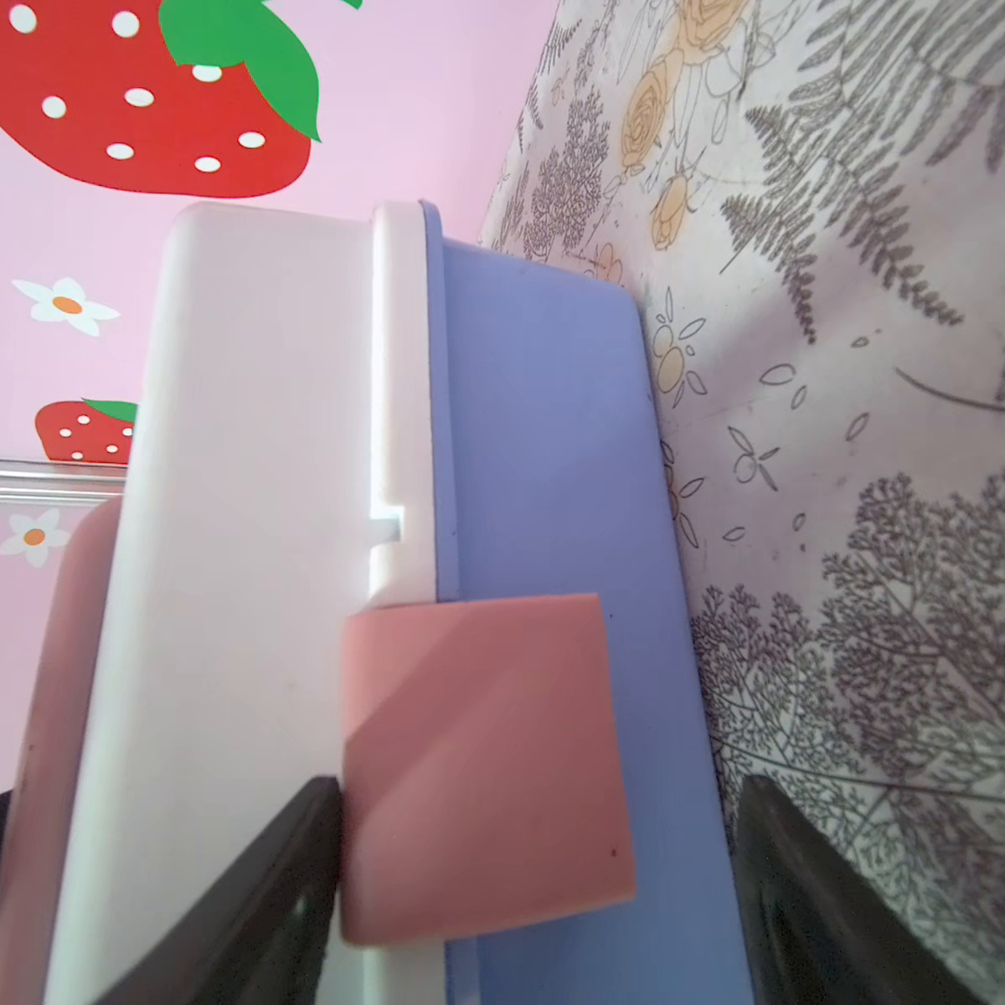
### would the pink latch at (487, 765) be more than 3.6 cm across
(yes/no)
yes

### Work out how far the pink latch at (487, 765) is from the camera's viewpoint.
Estimated at 9.7 cm.

